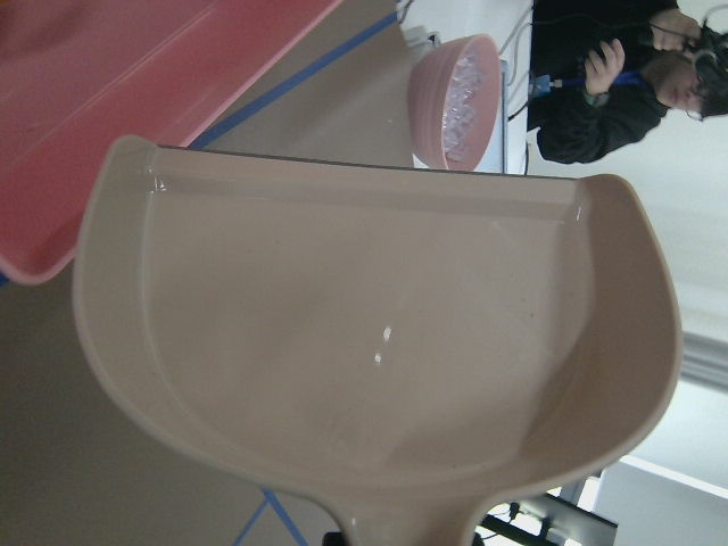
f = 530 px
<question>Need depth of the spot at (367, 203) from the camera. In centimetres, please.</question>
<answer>Close to 24.3 cm.</answer>
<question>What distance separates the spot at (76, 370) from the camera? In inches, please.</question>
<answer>It's roughly 14.8 in from the lens.</answer>
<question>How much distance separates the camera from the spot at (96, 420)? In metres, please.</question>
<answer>Around 0.400 m.</answer>
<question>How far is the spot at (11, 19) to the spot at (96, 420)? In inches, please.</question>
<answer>Straight line: 10.8 in.</answer>
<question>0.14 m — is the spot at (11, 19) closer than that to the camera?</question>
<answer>No.</answer>
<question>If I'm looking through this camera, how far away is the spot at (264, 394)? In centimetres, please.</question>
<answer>Its depth is about 21.1 cm.</answer>
